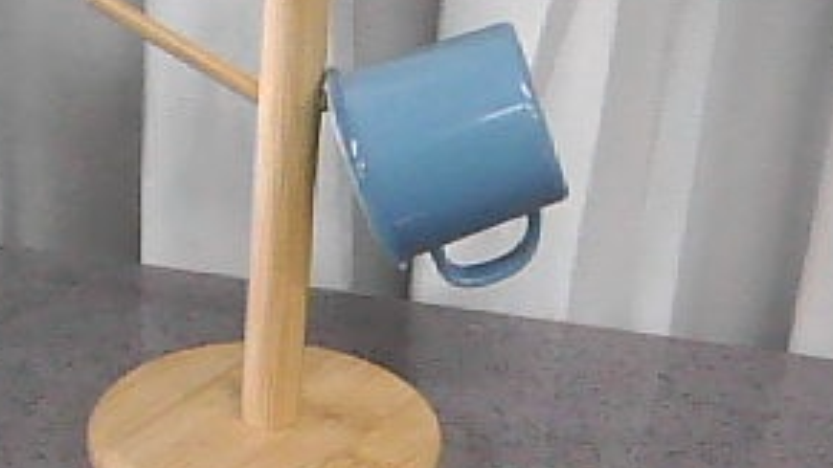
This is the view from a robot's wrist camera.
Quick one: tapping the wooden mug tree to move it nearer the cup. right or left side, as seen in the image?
left

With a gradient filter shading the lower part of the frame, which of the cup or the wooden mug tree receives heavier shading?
the wooden mug tree

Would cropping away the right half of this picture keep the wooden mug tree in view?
yes

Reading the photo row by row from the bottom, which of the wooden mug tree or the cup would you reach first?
the wooden mug tree

